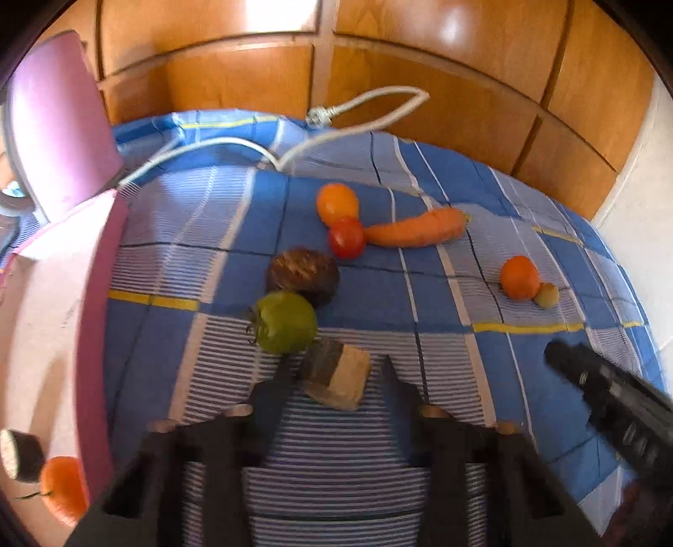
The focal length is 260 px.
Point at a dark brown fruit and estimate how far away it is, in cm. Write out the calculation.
Position in the image: (303, 276)
Edges: (270, 263), (337, 286)
Span in pixels = sqrt((337 - 270)^2 + (286 - 263)^2) = 71 px
True span ≈ 4.2 cm
Depth = focal length * true span / span in pixels = 260 * 4.2 / 71 = 15.4 cm
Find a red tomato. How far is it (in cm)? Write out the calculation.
Position in the image: (346, 238)
Edges: (339, 221), (355, 257)
Span in pixels = sqrt((355 - 339)^2 + (257 - 221)^2) = 39 px
True span ≈ 2.8 cm
Depth = focal length * true span / span in pixels = 260 * 2.8 / 39 = 18.7 cm
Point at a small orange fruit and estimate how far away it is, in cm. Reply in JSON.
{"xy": [337, 202], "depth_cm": 18.5}
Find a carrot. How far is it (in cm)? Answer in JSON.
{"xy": [417, 227], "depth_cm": 19.1}
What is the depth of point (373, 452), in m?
0.11
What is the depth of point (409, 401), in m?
0.08
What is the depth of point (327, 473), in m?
0.10
